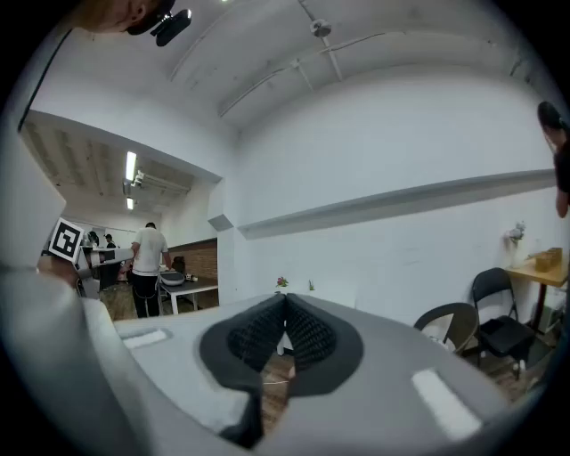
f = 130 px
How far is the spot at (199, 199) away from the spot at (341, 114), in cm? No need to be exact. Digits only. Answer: 283
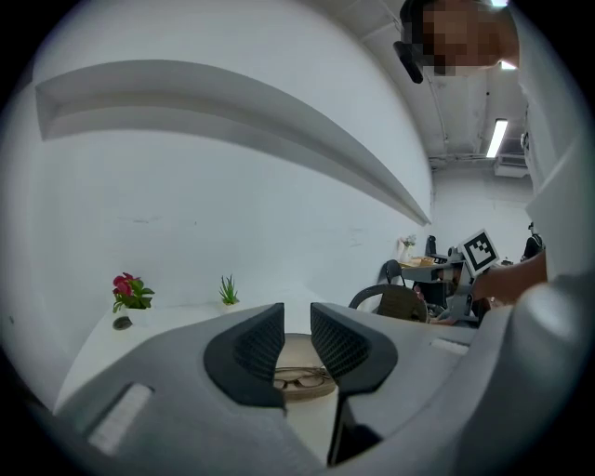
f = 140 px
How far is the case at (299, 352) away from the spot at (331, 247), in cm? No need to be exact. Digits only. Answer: 57
